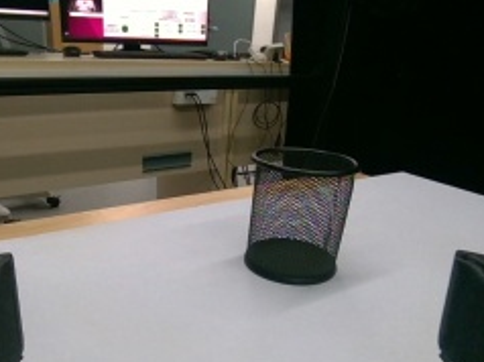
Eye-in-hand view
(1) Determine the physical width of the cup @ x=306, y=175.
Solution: about 7.6 centimetres
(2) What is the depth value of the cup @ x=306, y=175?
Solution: about 33.2 centimetres
